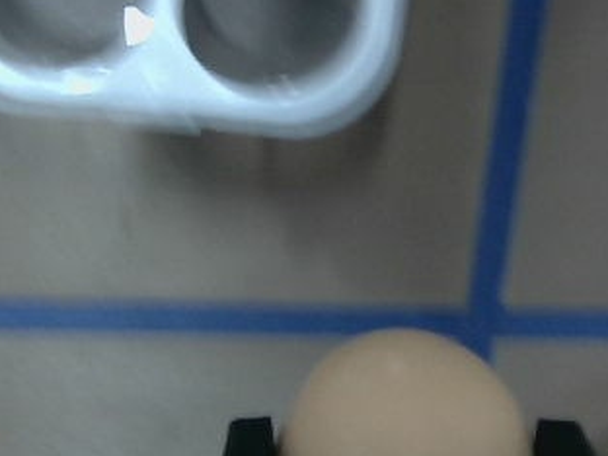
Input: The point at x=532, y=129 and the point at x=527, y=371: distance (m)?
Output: about 0.072 m
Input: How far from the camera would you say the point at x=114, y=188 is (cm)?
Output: about 23.8 cm
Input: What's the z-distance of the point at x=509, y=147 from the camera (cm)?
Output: about 24.1 cm
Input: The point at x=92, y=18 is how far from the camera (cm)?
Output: about 21.6 cm
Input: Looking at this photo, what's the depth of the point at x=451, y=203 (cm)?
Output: about 24.5 cm
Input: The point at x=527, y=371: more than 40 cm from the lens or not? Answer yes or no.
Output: no
